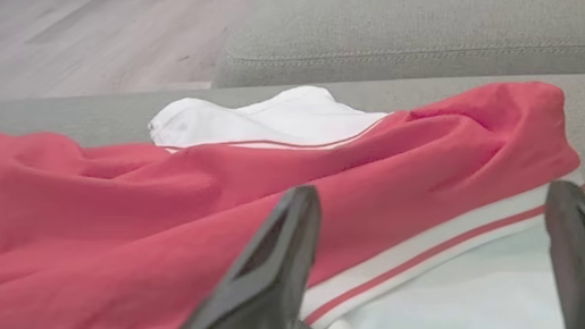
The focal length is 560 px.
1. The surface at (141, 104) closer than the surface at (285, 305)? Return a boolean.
False
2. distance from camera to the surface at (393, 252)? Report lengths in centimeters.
24.9 cm.
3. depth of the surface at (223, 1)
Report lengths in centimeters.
192.7 cm.
